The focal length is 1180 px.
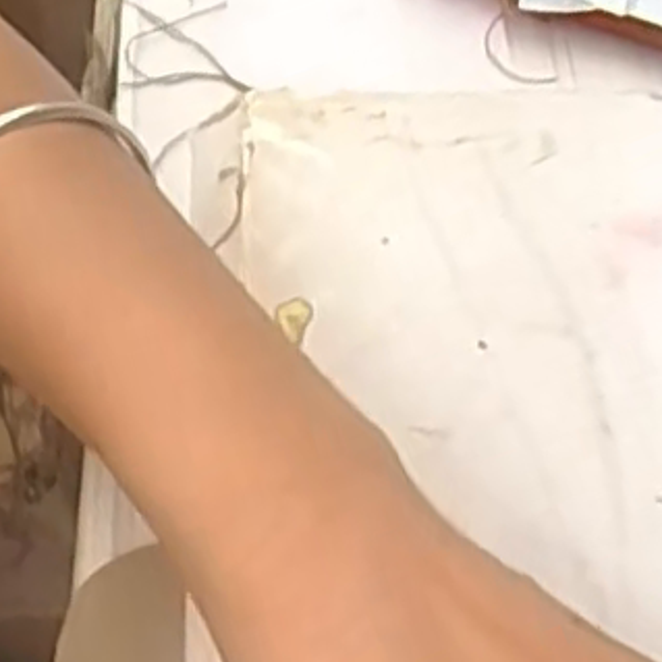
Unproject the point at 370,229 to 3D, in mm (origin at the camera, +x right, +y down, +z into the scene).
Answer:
(9, -25, 290)

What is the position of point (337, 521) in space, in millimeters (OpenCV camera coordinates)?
(1, 32, 201)

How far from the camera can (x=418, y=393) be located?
0.897 feet

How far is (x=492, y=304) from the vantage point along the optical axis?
286 millimetres

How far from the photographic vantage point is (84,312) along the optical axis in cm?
21.4

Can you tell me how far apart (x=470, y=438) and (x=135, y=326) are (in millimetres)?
91

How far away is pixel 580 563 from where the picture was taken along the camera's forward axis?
261 millimetres

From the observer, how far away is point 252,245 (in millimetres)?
285

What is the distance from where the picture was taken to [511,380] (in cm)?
27.8

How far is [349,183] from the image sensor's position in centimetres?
29.5

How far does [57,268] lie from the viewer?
218mm

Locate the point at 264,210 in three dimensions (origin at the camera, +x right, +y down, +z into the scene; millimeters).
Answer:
(-17, -30, 290)

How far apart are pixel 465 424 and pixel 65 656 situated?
10.3 cm

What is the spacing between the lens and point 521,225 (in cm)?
29.6
